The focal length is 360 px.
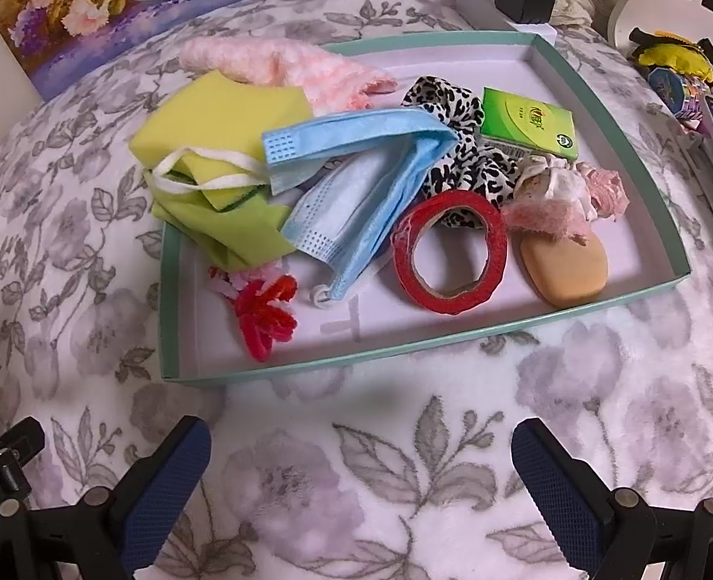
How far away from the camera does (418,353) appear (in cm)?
17.6

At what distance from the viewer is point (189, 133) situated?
0.164 meters

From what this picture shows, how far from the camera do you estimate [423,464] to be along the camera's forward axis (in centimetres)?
15.6

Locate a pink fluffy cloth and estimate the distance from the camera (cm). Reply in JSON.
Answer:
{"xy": [287, 65], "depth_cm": 19.4}

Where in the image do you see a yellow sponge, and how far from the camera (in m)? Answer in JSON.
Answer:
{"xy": [210, 115], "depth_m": 0.168}

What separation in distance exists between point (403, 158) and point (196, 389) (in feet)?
0.526

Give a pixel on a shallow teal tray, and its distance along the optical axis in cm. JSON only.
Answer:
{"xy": [665, 227], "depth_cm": 15.9}

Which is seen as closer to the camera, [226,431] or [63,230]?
[226,431]

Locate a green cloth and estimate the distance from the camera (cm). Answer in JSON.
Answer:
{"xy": [228, 233], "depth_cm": 15.5}

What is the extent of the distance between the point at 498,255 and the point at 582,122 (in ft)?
0.541

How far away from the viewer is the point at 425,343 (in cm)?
14.8

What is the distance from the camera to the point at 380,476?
0.156 meters

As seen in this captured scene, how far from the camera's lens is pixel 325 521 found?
0.491 feet

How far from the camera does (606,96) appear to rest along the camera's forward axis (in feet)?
0.769

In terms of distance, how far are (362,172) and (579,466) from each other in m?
0.150

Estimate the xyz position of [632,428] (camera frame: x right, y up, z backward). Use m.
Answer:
(0.151, -0.073, -0.145)

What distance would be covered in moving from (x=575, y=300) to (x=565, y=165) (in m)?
0.079

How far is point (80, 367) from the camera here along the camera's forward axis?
0.645 feet

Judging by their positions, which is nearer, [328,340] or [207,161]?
[207,161]

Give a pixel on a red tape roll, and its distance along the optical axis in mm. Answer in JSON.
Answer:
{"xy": [449, 254], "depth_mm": 191}

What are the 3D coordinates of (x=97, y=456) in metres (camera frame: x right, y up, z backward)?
(-0.169, -0.105, -0.172)

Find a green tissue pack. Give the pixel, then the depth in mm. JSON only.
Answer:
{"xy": [529, 124], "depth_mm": 190}

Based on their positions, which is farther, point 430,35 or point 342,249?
point 430,35
